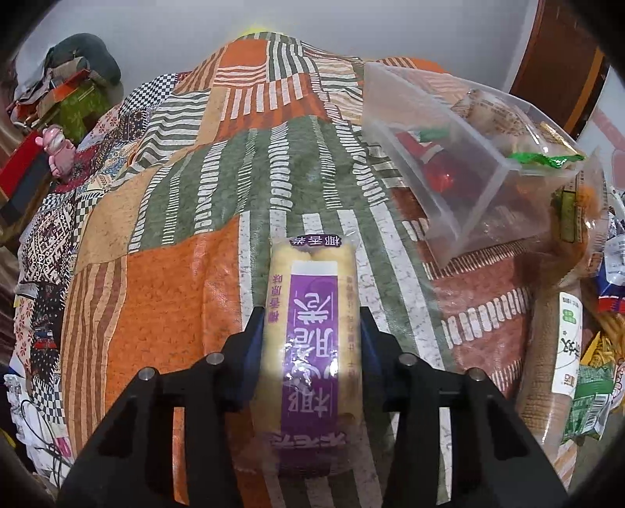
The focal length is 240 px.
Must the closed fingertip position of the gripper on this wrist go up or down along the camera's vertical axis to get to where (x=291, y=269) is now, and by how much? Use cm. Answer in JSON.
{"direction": "up", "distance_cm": 2.7}

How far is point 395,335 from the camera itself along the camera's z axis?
11.8 cm

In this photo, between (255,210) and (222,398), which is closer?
(222,398)

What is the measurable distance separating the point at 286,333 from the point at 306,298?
0.058 ft

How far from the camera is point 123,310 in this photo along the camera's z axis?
0.133 metres

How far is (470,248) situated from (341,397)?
11.1 centimetres

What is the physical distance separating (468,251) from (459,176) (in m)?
0.053

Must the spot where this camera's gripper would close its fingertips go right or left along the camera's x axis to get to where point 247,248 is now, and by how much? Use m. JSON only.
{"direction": "left", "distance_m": 0.037}

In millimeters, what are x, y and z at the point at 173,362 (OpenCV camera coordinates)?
(-82, 64, 112)

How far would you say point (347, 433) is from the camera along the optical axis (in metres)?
0.070

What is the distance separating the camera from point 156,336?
0.122m

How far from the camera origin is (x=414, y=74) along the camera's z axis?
15.5 centimetres

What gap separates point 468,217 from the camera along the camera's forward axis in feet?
0.320

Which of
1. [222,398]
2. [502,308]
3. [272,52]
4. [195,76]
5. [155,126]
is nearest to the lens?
[222,398]

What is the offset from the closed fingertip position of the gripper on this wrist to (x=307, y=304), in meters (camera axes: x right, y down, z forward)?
(-0.002, -0.012, -0.028)

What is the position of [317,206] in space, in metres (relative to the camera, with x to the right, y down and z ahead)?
(0.003, -0.032, 0.163)

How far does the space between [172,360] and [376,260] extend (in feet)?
0.451

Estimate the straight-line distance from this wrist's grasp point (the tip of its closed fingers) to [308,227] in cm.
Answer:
5.6

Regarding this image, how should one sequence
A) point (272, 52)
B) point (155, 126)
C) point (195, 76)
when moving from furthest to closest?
point (272, 52)
point (195, 76)
point (155, 126)

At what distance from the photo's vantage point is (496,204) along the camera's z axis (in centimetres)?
8.7

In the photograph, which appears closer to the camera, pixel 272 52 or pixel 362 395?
pixel 362 395

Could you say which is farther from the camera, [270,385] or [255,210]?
[255,210]

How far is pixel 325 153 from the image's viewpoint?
0.185m

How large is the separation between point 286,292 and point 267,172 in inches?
3.74

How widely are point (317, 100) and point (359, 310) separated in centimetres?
28.8

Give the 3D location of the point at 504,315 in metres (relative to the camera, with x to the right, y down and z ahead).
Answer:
(0.112, 0.037, 0.105)

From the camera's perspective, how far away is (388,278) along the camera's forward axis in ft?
0.440
